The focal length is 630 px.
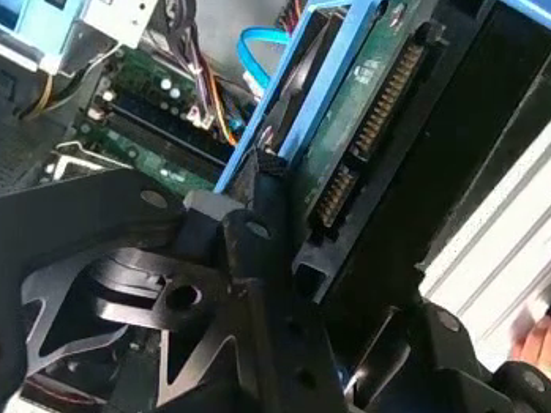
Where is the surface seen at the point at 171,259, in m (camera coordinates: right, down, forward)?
(-0.018, 0.009, 0.107)

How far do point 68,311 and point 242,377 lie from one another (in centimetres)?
3.4

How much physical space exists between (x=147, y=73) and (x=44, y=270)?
441 mm

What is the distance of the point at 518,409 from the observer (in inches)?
4.30

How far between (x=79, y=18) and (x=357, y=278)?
0.28 meters

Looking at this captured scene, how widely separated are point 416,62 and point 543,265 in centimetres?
53.6

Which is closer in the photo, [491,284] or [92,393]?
[92,393]

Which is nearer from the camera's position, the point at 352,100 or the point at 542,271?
the point at 352,100

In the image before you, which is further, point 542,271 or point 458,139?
point 542,271

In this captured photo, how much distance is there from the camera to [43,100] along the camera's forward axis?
1.620ft

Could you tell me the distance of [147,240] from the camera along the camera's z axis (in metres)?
0.10

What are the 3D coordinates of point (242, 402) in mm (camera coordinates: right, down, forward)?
(-4, 26, 80)

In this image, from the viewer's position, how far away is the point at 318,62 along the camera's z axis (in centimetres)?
18.7

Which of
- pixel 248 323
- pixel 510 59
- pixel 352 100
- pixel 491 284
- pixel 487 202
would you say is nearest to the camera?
pixel 248 323

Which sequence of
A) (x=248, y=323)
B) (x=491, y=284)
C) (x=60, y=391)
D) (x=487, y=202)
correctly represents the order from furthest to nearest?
(x=491, y=284), (x=487, y=202), (x=60, y=391), (x=248, y=323)

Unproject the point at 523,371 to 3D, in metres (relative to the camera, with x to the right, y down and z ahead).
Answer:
(0.047, 0.032, 0.117)

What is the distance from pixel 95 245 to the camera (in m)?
0.09

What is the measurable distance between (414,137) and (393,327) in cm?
3.7

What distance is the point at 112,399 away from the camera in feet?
1.65

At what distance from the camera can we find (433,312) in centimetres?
12.2

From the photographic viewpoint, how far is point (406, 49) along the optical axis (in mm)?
117

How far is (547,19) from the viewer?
0.350 ft
